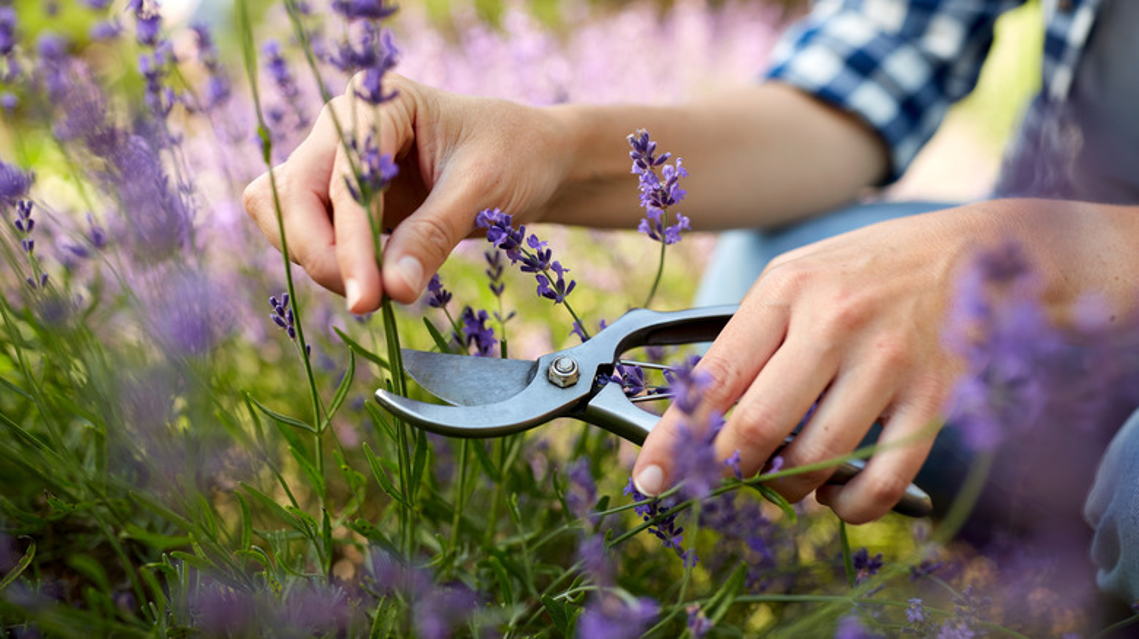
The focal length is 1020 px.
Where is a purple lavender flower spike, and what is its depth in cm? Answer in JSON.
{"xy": [1002, 350], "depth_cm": 25.7}
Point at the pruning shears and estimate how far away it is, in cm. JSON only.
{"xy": [568, 388], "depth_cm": 36.0}
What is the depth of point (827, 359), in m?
0.34
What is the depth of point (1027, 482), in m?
0.49
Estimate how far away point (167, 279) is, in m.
0.43
